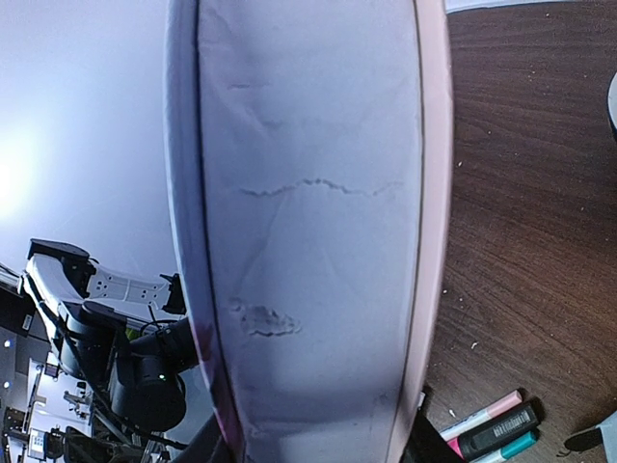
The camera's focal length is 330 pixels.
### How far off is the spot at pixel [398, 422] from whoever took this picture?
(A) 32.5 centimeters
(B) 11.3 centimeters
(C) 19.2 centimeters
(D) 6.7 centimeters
(D)

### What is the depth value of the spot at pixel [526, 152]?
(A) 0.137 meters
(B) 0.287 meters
(B)

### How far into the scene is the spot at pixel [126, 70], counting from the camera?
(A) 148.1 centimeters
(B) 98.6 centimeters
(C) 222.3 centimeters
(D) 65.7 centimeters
(D)

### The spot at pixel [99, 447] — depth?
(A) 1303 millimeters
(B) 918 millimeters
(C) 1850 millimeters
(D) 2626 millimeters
(C)

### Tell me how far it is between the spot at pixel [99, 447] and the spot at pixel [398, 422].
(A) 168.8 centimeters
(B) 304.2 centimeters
(B)

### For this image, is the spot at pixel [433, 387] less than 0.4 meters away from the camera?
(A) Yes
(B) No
(A)

